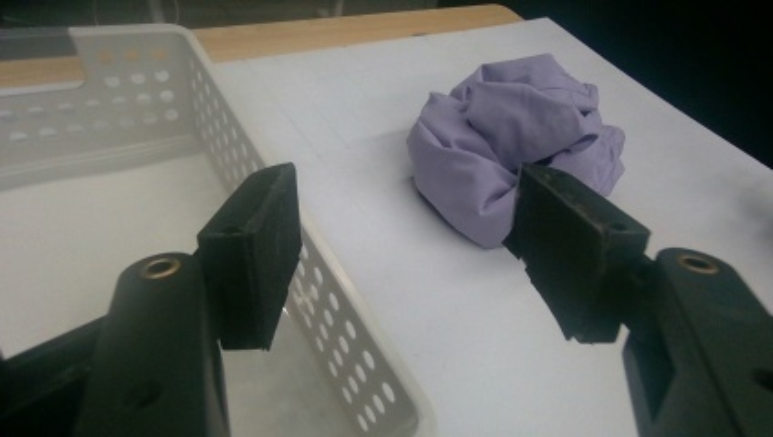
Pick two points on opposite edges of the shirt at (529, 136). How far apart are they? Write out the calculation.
Real size: about 15.3 cm
Edge pixels: (417, 190), (597, 105)
Apparent size = sqrt((597 - 417)^2 + (190 - 105)^2) = 199 px
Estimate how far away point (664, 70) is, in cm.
72.0
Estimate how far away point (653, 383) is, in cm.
6.6
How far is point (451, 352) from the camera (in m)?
0.249
